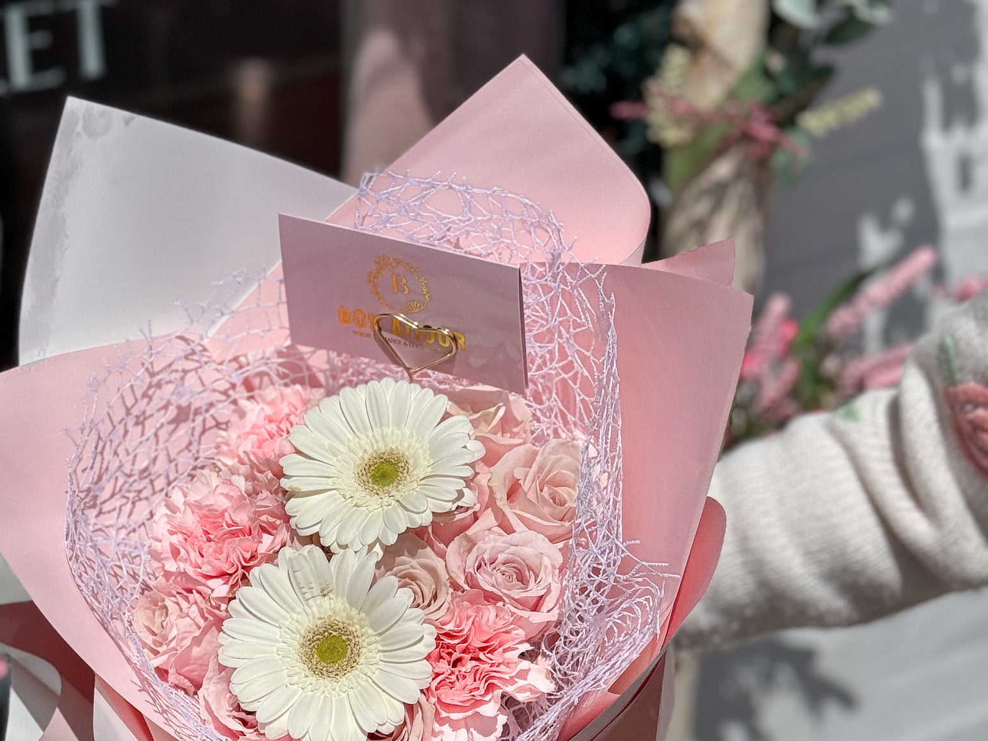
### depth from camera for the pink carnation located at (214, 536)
About 914 mm.

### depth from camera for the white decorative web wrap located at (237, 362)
About 977 mm.

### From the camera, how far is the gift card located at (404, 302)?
About 926 mm.

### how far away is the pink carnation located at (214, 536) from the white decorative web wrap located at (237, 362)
About 95 mm.

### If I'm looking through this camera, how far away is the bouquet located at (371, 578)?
About 882 mm.

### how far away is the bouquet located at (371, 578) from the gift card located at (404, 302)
About 116 mm.

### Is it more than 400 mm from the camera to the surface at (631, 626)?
Yes.

